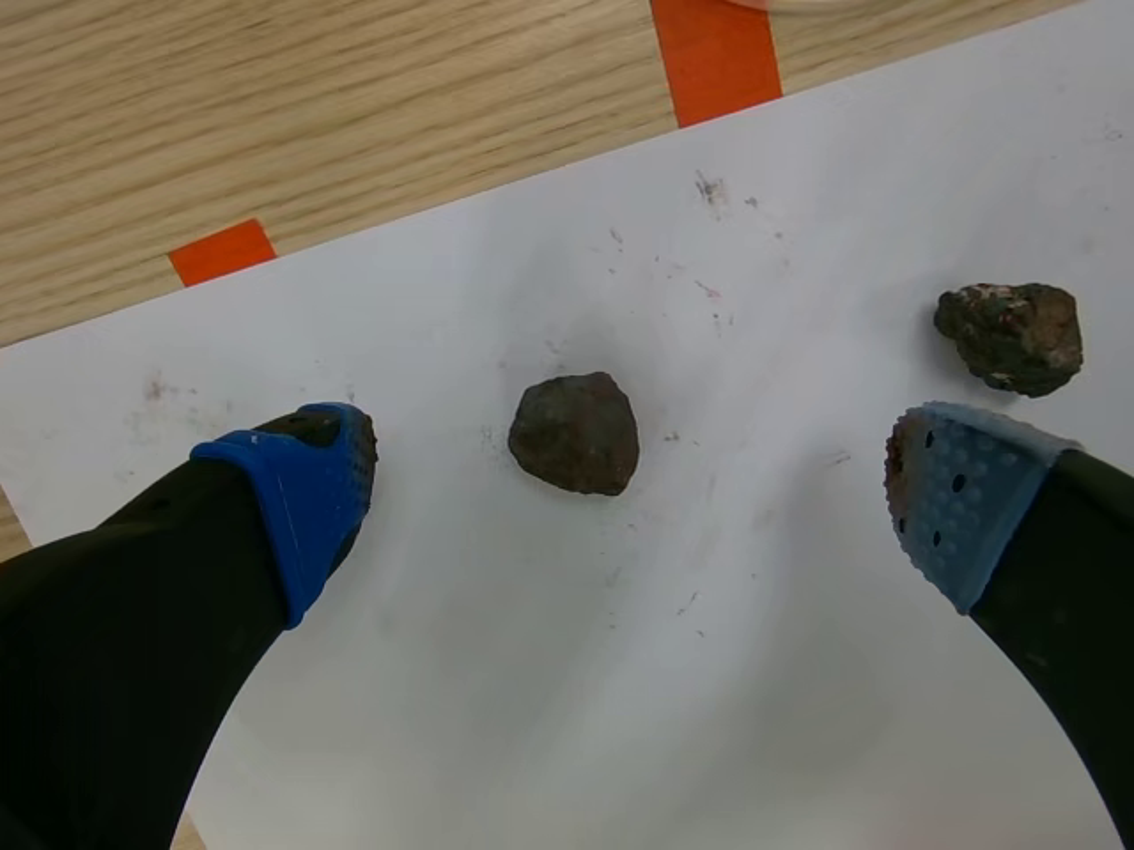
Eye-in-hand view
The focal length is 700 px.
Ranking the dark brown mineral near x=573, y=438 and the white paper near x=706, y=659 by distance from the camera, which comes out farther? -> the white paper
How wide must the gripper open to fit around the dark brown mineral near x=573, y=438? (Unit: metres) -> approximately 0.025 m
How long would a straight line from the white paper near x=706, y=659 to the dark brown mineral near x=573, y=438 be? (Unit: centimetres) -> approximately 7.1 cm
